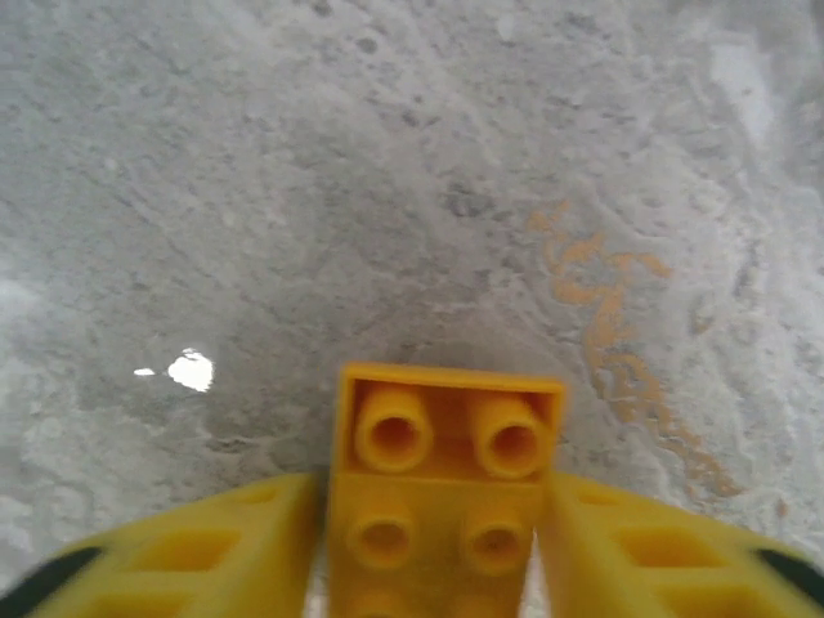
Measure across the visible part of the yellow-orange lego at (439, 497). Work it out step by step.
Physical size ≈ 3.2 cm
Endpoints: (331, 487), (540, 507)
Size in the image = √((540 - 331)² + (507 - 487)²) = 210 px
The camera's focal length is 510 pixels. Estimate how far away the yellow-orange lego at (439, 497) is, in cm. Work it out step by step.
Depth = focal length × physical size / size in the image = 510 × 3.2 / 210 = 7.8 cm
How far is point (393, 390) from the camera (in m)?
0.076
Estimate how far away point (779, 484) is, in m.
0.100
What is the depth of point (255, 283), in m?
0.083
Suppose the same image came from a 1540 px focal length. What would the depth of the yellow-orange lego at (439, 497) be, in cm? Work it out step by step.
Depth = focal length × physical size / size in the image = 1540 × 3.2 / 210 = 23.5 cm
